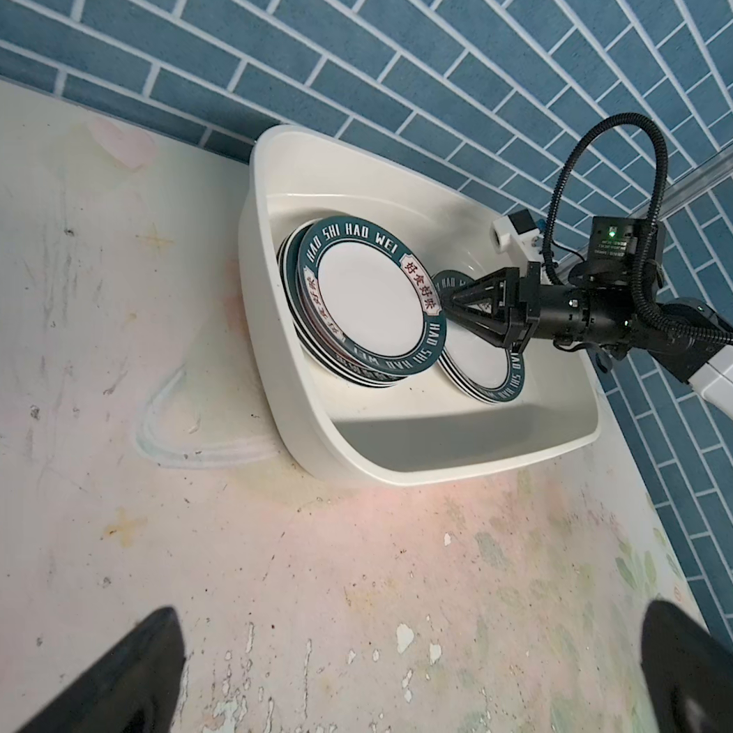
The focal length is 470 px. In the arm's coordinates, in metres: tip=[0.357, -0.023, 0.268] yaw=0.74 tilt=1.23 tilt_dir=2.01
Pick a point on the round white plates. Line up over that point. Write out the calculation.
Round white plates: pixel (371, 298)
Where the gripper would land: (93, 699)
Error right in the image ≈ 0.137 m
Error up in the image ≈ 0.325 m
Image right, in the arm's axes = (cos(yaw), sin(yaw)) = (cos(0.74), sin(0.74)) = (0.738, 0.674)
Image up, in the arm's axes = (-sin(yaw), cos(yaw)) = (-0.674, 0.738)
Move = error right · image right + error up · image up = 0.137 · (0.738, 0.674) + 0.325 · (-0.674, 0.738) = (-0.118, 0.332) m
Goal = tip + move = (0.357, -0.023) + (-0.118, 0.332) = (0.239, 0.309) m
Length of the move = √((-0.118)² + 0.332²) = 0.352 m
Lined up to begin with (within 0.02 m)? 0.352 ≥ 0.02, so no
